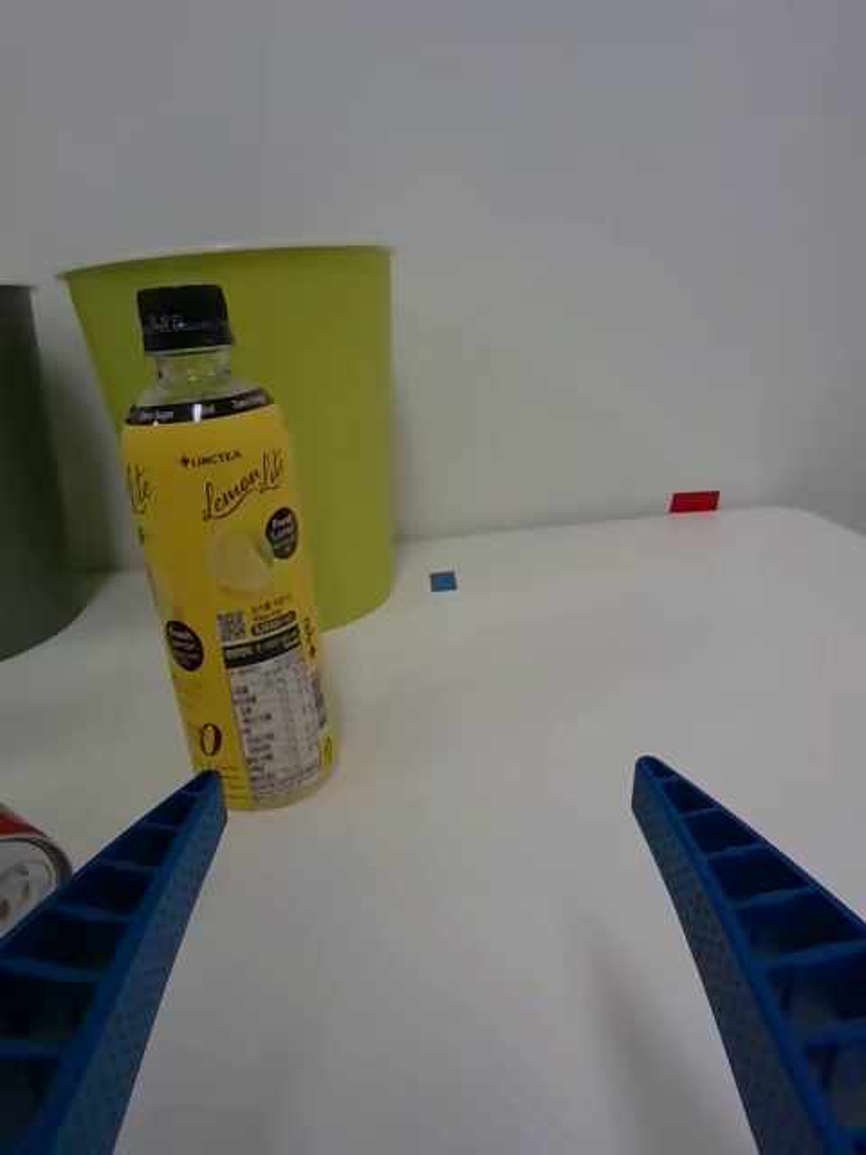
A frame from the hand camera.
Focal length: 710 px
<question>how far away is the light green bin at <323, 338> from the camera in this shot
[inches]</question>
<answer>15.9 inches.</answer>
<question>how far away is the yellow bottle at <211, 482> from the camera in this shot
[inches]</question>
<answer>9.7 inches.</answer>
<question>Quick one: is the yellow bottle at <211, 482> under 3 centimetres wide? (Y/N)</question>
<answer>N.</answer>
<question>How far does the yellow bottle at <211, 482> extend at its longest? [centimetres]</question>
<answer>20.3 centimetres.</answer>
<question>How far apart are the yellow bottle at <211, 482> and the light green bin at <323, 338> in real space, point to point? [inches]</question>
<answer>7.4 inches.</answer>
